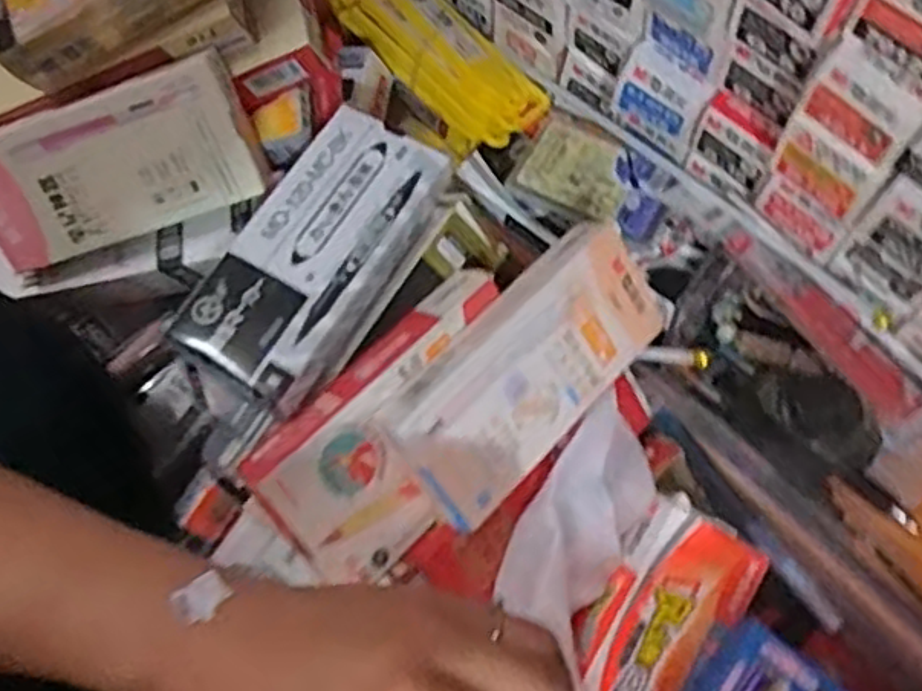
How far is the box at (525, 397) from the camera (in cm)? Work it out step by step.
Edge pixels: (637, 262), (420, 485)
True span ≈ 15.0 cm
Span in the image = √((637 - 420)² + (485 - 262)²) = 311 px
Focal length ≈ 880 px
Depth = focal length × true span / span in the image = 880 × 15.0 / 311 = 42.4 cm
